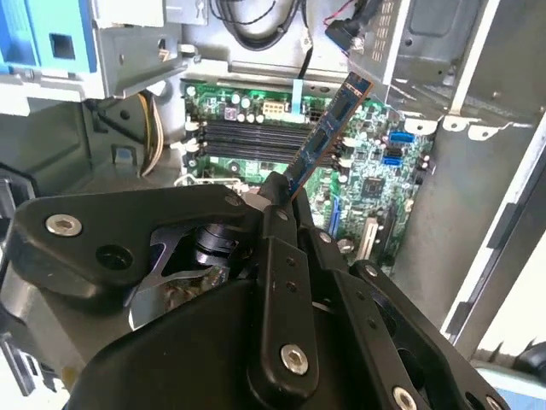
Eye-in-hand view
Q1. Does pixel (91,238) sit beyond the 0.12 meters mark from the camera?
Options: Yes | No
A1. No

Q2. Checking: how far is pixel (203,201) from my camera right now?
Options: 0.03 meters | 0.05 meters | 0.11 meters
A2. 0.11 meters

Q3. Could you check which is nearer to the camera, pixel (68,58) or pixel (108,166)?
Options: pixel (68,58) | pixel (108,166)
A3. pixel (68,58)

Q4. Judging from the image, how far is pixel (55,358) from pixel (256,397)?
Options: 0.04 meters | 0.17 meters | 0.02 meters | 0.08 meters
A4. 0.04 meters

